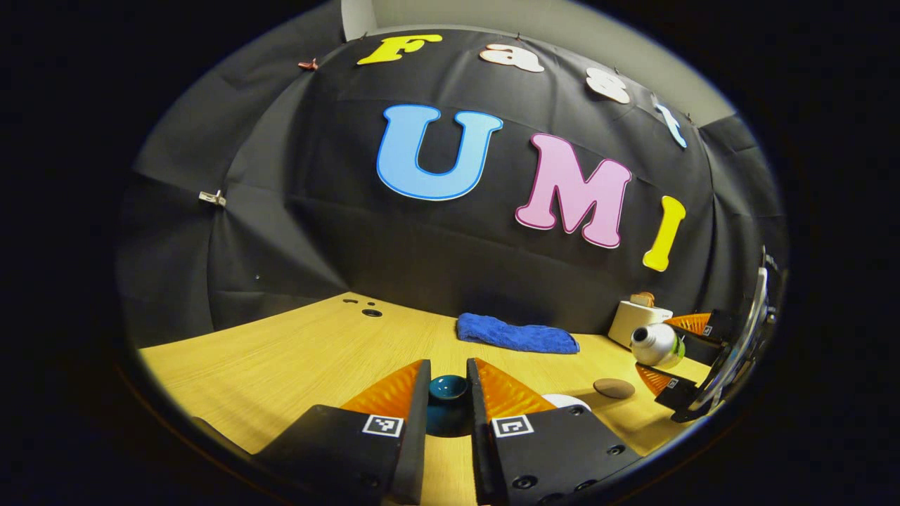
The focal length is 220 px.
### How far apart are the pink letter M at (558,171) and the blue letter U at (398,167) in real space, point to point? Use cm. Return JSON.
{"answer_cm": 45.0}

